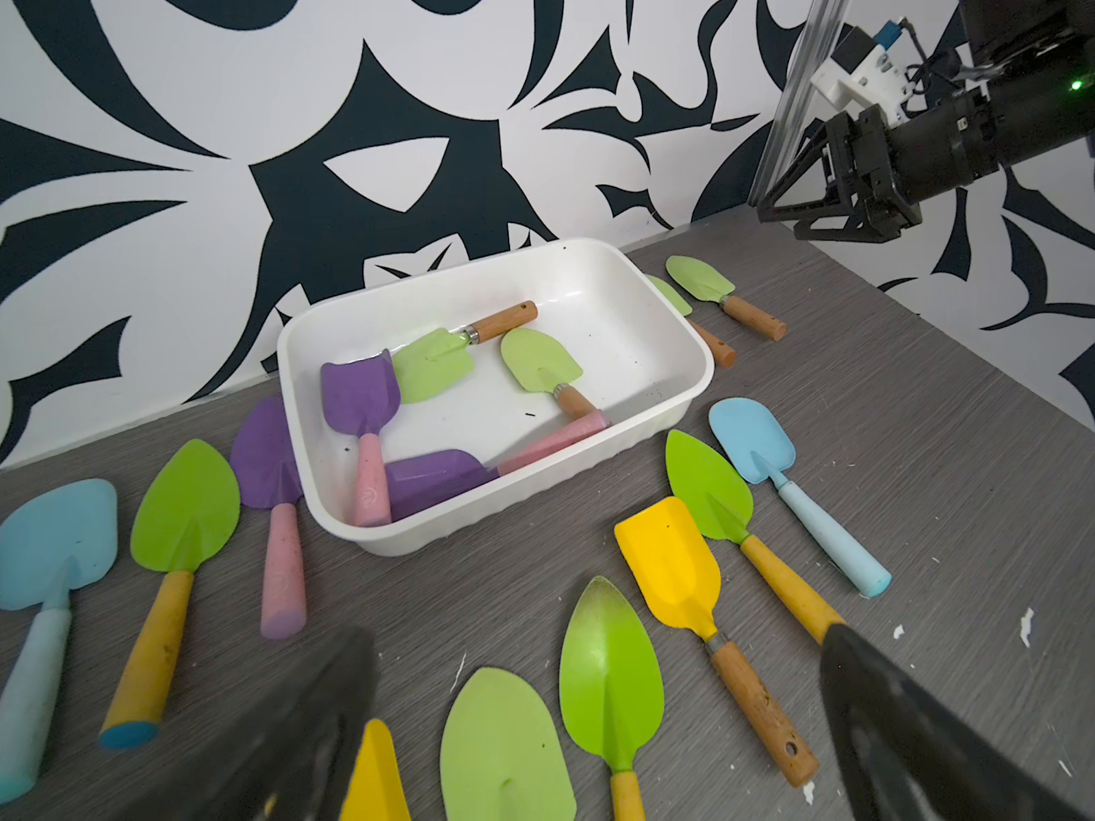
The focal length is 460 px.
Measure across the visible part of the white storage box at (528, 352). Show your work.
Actual span ≈ 35.6 cm
Endpoints: (297, 458), (658, 293)
Apparent span = √((658 − 297)² + (458 − 293)²) = 397 px
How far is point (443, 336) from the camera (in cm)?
48.6
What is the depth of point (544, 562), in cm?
37.3
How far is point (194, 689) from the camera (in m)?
0.30
